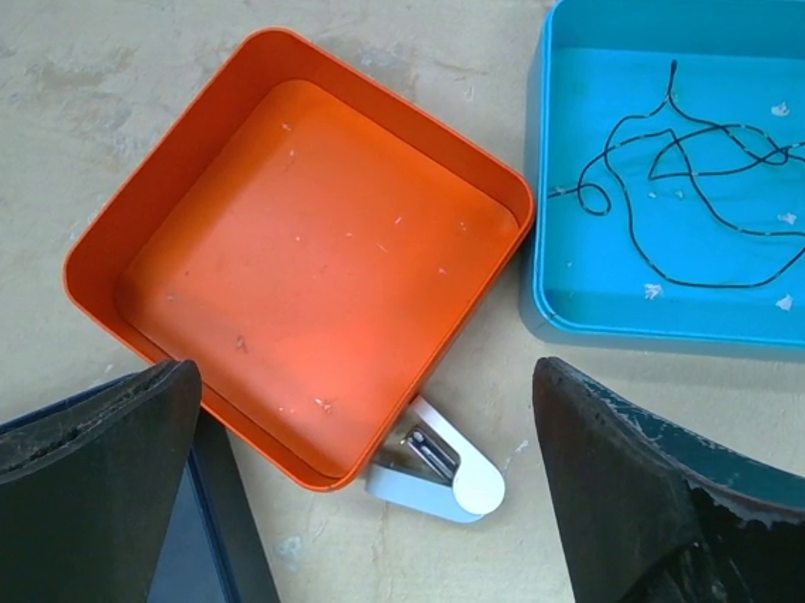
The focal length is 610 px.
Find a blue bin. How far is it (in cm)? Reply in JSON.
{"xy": [791, 62], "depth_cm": 36.5}
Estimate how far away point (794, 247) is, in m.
0.34
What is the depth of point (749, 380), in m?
0.33
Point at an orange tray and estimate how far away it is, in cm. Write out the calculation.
Pixel: (291, 256)
Endpoints: (160, 143), (440, 353)
Span in pixels = √((440 - 160)² + (353 - 143)²) = 350 px
Physical span ≈ 19.0 cm
Depth = focal length · physical span / span in pixels = 610 · 19.0 / 350 = 33.1 cm
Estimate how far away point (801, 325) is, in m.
0.33
